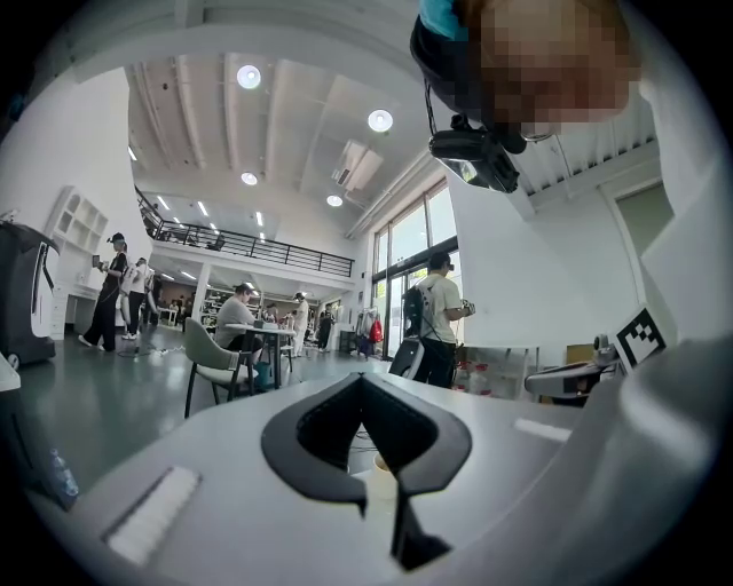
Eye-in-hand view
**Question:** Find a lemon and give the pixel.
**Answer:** not visible

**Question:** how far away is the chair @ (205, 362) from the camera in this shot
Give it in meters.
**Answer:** 0.80

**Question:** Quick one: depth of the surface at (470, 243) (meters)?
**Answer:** 2.63

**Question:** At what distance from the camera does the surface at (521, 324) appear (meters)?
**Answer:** 1.74

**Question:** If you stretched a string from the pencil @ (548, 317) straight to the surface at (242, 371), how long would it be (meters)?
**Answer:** can't see any pencil

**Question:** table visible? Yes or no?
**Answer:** yes

